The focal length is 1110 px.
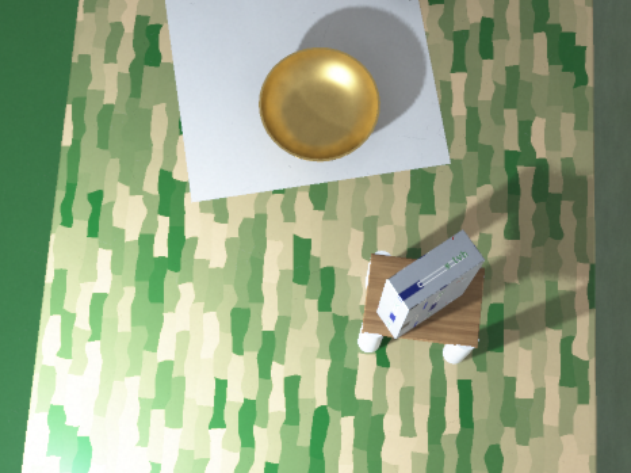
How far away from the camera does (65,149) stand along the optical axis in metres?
1.404

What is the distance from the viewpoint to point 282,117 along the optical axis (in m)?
1.406

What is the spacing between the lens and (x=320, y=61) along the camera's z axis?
1408 millimetres

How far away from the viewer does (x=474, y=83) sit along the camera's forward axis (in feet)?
4.681

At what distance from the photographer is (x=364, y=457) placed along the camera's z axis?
131.1cm

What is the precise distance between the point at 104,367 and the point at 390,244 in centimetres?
37.9

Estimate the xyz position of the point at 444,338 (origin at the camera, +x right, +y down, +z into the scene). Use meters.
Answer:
(0.143, 0.113, 1.229)

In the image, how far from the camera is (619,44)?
74.32 inches

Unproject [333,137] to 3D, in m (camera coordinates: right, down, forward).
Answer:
(0.023, -0.125, 1.403)

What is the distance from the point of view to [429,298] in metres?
1.079

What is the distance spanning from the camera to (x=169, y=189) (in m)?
1.391

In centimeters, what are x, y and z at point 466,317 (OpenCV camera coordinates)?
(16.8, 9.1, 123.5)

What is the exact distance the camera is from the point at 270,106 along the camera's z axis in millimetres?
1395

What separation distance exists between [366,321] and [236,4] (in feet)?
1.586
